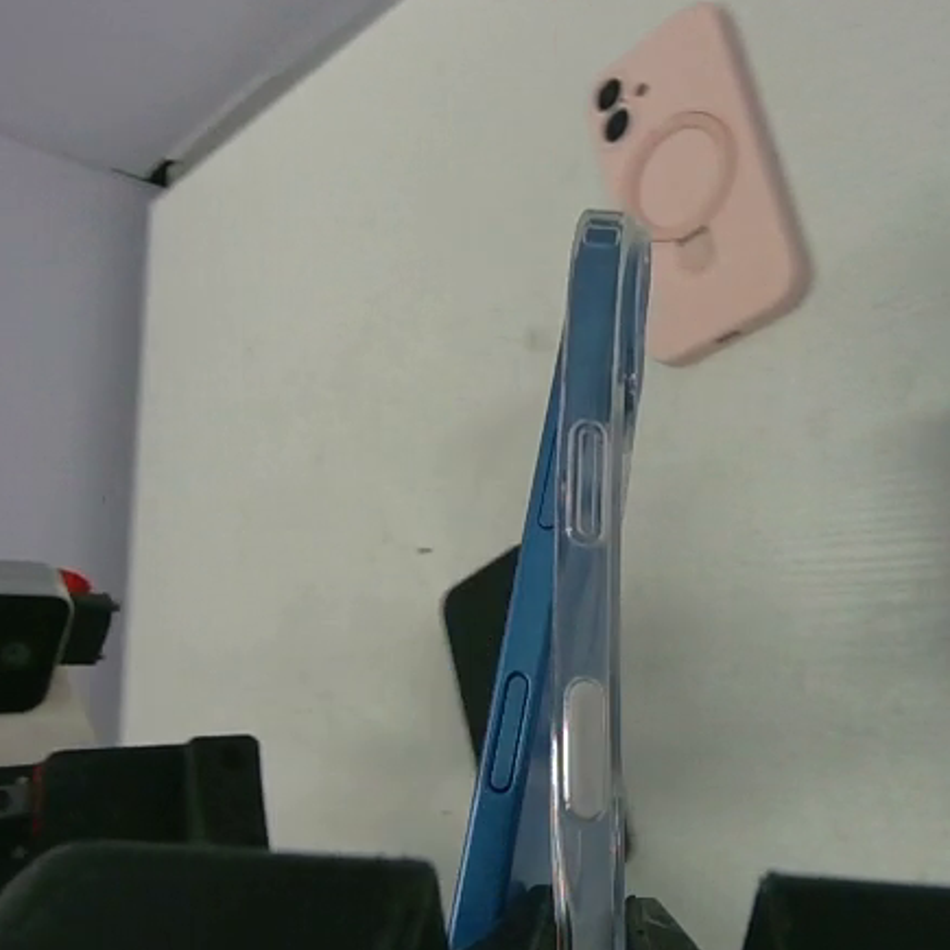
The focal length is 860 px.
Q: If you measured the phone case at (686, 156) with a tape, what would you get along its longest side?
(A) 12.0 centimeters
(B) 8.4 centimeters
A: A
